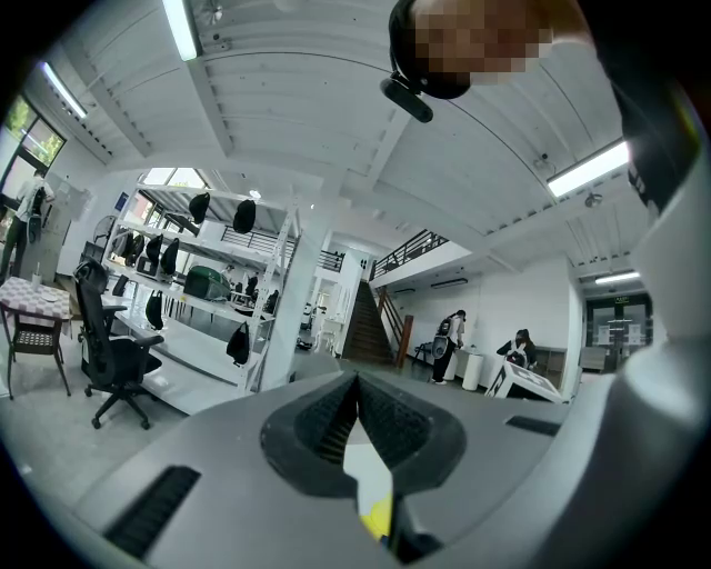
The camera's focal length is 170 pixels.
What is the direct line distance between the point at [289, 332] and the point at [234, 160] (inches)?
86.1
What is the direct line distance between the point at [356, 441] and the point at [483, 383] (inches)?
112.5
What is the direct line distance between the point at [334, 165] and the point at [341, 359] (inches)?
132.3
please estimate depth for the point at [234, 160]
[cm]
152.8
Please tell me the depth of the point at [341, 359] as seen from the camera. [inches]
130.5
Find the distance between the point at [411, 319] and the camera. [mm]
3755
